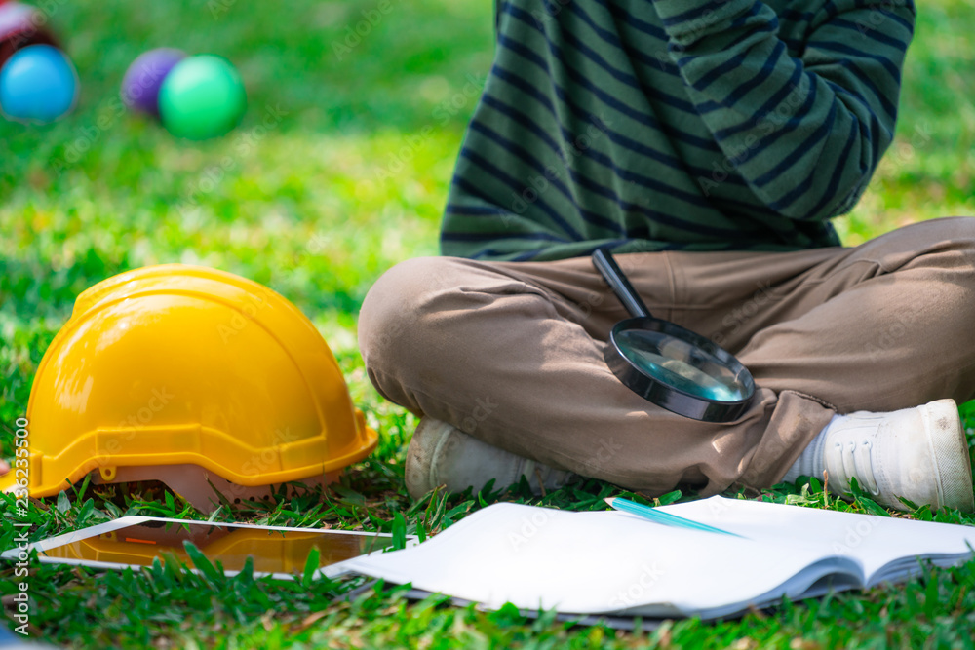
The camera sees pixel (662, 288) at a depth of 105.3 cm.
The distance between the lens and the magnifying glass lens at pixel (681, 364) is 96.8 cm.
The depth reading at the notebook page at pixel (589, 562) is 79.6 cm.
